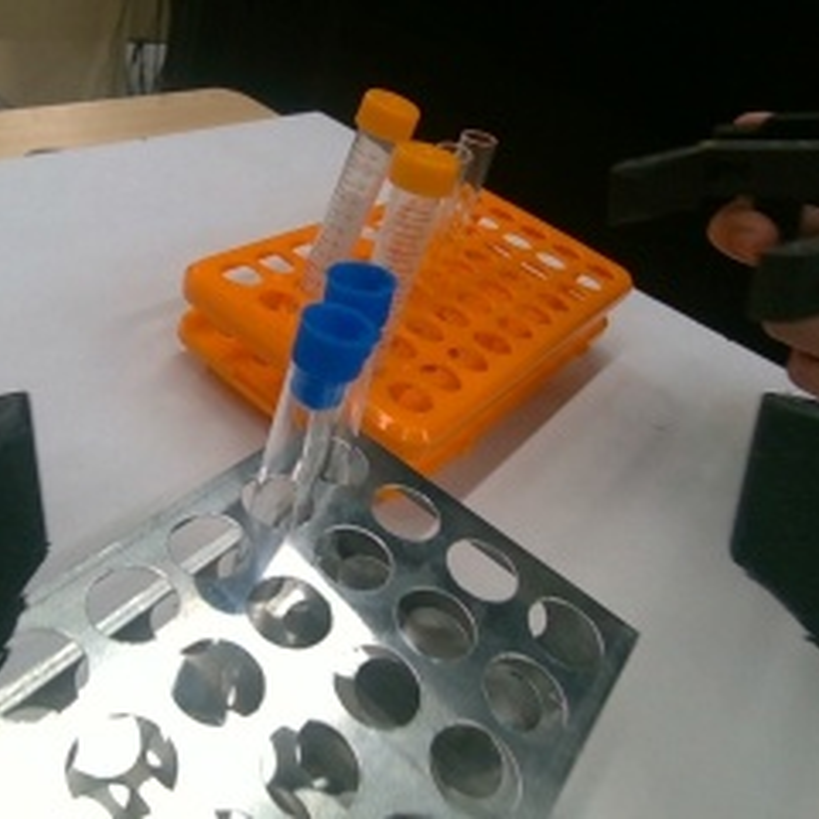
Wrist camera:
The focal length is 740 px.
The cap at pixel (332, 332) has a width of 1.3 centimetres.
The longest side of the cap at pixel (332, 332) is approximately 2.2 centimetres.
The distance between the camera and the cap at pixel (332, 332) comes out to 15.7 centimetres.
